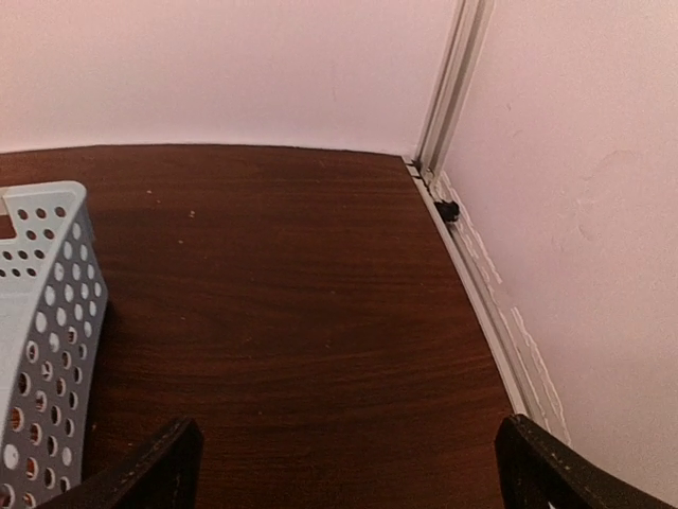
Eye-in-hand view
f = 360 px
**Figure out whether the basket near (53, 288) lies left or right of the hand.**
left

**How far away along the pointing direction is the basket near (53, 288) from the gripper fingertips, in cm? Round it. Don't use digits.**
five centimetres

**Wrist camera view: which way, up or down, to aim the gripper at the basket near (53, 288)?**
up

